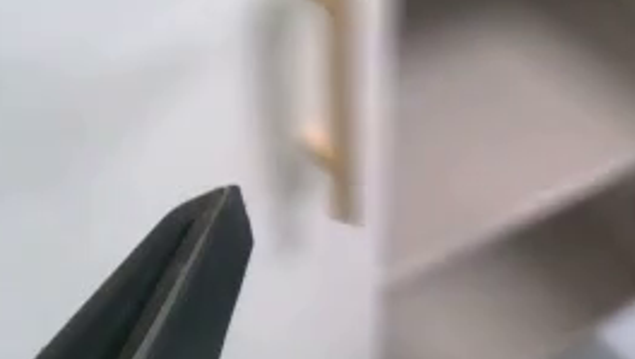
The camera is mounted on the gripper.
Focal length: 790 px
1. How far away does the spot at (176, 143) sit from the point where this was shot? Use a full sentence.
From where the picture was taken, the spot at (176, 143) is about 32.2 centimeters away.
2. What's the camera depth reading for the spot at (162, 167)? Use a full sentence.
The distance between the lens and the spot at (162, 167) is 32.8 centimeters.
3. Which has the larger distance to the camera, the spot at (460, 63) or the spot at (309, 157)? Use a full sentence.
From the camera's viewpoint, the farther of the spot at (460, 63) and the spot at (309, 157) is the spot at (460, 63).
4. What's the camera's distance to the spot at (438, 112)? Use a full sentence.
The photo places the spot at (438, 112) at a depth of 65.3 centimeters.
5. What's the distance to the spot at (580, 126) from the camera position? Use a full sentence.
The spot at (580, 126) lies at roughly 64.3 centimeters from the camera.
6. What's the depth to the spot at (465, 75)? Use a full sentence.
The photo places the spot at (465, 75) at a depth of 68.4 centimeters.
